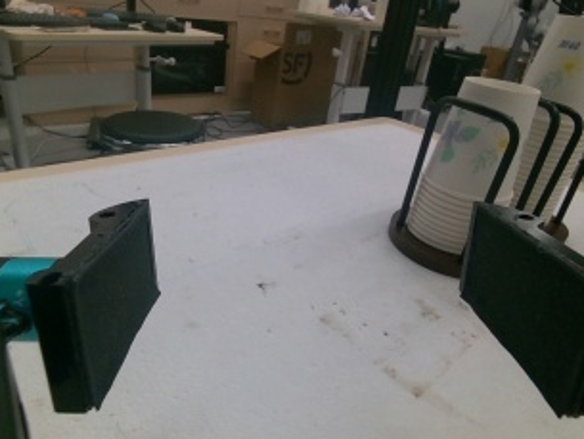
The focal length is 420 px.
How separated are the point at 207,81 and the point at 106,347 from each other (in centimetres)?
289.5

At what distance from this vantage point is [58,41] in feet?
4.003

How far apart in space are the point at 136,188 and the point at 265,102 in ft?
8.001

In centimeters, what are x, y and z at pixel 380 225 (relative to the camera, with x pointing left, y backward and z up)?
(-8.3, -39.8, -0.5)

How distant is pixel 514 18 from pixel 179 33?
3.927 meters

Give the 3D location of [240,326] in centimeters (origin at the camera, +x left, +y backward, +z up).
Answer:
(3.2, -25.5, -6.6)

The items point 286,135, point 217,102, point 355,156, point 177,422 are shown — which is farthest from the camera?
point 217,102

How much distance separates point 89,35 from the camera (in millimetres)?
1267

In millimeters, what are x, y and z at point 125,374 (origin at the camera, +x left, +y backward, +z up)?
(87, -211, -81)

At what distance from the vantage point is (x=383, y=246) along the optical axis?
36.5cm

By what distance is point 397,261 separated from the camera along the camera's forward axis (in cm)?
34.6

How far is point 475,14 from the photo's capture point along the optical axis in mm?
3899

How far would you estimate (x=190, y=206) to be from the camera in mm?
379

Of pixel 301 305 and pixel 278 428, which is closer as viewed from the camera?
pixel 278 428

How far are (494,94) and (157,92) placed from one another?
2.596 metres

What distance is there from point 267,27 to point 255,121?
2.059 feet

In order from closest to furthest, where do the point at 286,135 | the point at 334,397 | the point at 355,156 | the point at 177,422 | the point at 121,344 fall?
the point at 121,344
the point at 177,422
the point at 334,397
the point at 355,156
the point at 286,135

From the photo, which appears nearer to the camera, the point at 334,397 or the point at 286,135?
the point at 334,397

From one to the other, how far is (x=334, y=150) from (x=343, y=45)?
1.891m

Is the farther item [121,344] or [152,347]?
[152,347]

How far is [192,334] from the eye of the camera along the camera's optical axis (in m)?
0.243

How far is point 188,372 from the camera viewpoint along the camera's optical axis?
0.718ft

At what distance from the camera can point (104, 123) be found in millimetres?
1176
